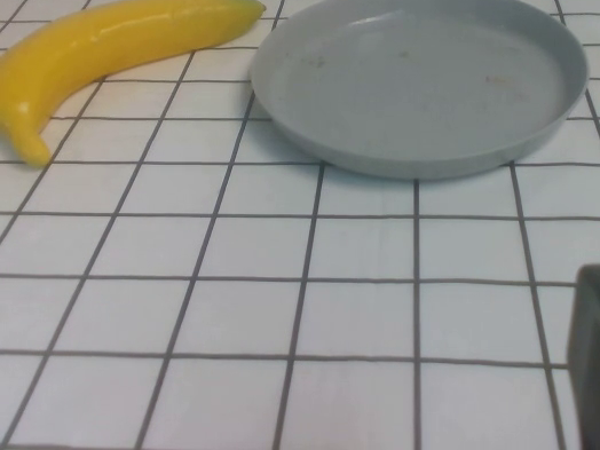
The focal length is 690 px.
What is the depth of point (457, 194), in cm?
34.5
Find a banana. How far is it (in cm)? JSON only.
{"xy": [109, 32], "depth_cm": 41.1}
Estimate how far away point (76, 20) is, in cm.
40.6
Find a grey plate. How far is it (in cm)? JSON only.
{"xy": [418, 84], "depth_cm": 41.5}
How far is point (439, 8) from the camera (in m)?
0.47
